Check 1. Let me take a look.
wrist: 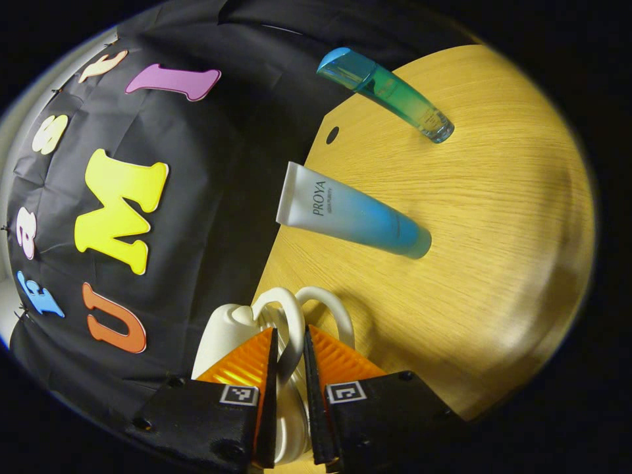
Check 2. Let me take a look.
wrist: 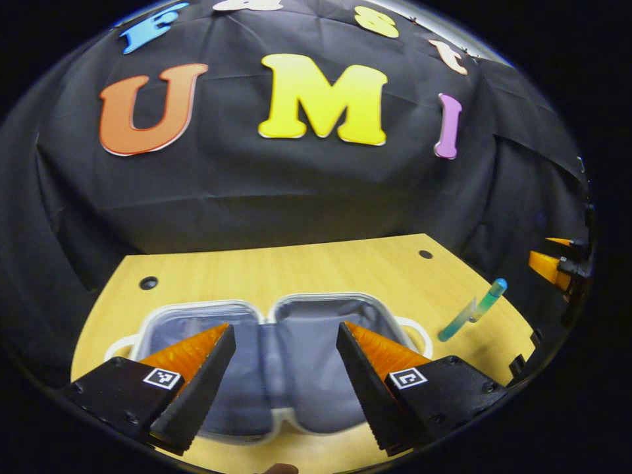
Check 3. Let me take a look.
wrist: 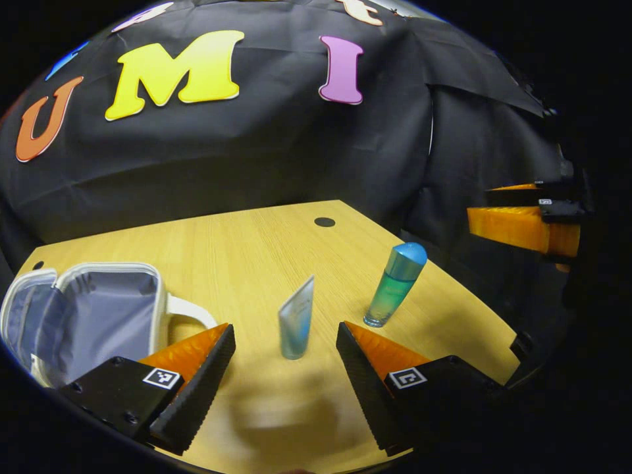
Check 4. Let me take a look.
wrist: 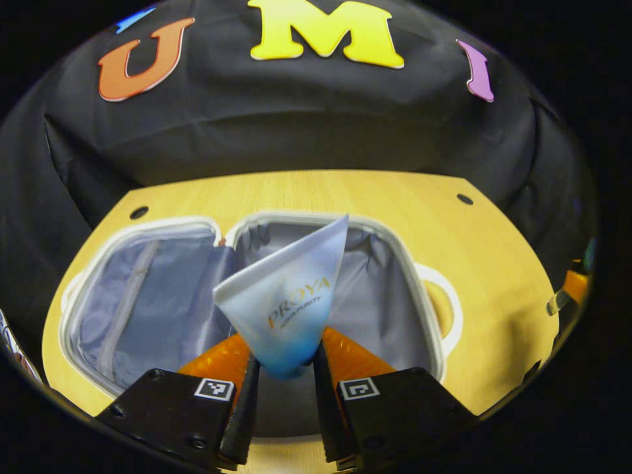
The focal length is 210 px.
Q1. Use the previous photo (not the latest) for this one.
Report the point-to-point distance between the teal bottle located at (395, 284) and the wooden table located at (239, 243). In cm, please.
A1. 29.7 centimetres

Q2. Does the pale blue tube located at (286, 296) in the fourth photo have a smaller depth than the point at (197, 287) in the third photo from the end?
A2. yes

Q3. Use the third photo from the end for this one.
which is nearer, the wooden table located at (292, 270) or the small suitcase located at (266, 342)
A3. the small suitcase

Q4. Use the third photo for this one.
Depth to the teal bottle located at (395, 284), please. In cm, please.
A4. 20.1 centimetres

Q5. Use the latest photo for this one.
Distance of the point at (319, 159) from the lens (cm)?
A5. 45.9 centimetres

